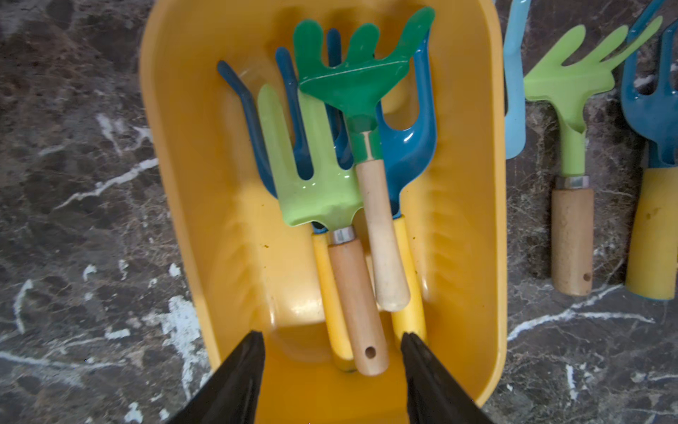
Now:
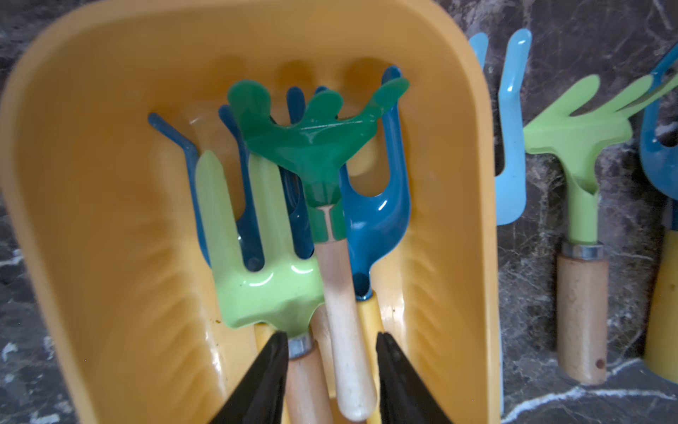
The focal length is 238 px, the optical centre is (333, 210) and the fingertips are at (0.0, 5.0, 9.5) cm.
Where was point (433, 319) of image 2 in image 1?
[451, 234]
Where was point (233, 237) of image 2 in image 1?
[288, 155]
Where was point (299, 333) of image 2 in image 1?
[344, 227]
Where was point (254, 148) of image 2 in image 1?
[305, 88]
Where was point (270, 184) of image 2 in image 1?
[317, 118]
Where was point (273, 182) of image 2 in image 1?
[319, 116]
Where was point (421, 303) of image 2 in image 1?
[440, 227]
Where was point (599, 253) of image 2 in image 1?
[586, 181]
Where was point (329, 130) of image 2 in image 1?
[368, 71]
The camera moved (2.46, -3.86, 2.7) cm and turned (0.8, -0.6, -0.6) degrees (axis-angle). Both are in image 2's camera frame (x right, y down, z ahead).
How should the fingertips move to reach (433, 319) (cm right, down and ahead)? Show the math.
In image 1: (451, 234)
Lens distortion: small
With the camera's turn undone = (451, 234) rotated by (-0.8, 0.6, 0.6) degrees = (454, 239)
Disparity in y = 239 - 319 = -80 px
Pixels from centre = 239 - 210 = 29 px
Depth = (focal length * move down - pixels from centre * move ahead) / disparity = (238 * (-3.86) - 29 * 2.7) / (-80) = (-918.68 - 78.3) / (-80) = -996.98 / (-80) = 12.5 cm
Right of the camera: about 5.3 cm
Down from the camera: about 5.4 cm
Offset = (right, down, depth) - fingertips = (5.3, 5.4, 12.5) - (0.0, 5.0, 9.5) = (5.3, 0.4, 3.0) cm
Would closing now pinch that exact spot? no
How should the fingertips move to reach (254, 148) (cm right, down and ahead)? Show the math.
In image 1: (305, 88)
Lens distortion: small, but non-square pixels can throw off triangulation
Depth by eye: about 10.2 cm
Right of the camera: about -3.4 cm
Down from the camera: about -2.5 cm
Offset = (right, down, depth) - fingertips = (-3.4, -2.5, 10.2) - (0.0, 5.0, 9.5) = (-3.4, -7.5, 0.7) cm
Would closing now pinch that exact spot? no
